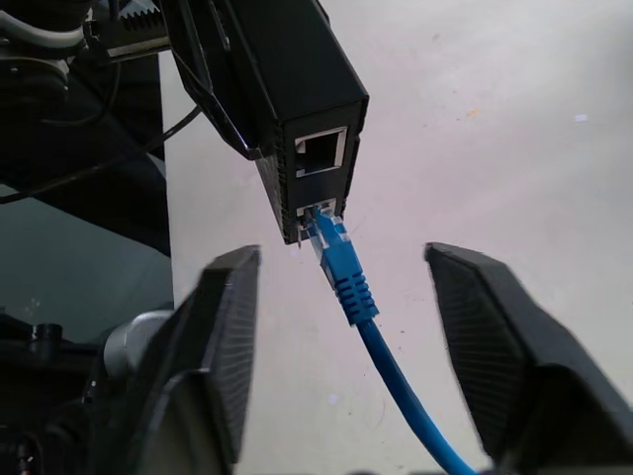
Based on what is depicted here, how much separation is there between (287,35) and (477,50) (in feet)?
0.803

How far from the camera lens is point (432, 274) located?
4.19 inches

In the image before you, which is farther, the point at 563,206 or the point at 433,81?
the point at 433,81

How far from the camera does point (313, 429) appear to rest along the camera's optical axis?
0.669 feet

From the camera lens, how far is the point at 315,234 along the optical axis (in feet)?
0.345

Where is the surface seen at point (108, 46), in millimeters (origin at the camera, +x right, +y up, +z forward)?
(-74, 70, 141)

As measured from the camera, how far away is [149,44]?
0.478 ft

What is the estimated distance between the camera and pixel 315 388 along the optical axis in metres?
0.213

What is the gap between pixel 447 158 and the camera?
0.817 ft

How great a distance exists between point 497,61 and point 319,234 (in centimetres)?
24.1

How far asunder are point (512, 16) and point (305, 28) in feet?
0.867

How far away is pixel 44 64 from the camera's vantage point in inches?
9.26

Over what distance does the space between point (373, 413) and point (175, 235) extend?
18.0 cm

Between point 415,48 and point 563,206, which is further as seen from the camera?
point 415,48

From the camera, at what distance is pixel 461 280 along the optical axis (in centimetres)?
8.4

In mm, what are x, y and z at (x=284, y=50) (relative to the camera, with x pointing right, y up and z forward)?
(-6, 42, 87)

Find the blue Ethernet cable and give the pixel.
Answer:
(348, 281)

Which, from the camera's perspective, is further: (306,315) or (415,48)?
(415,48)
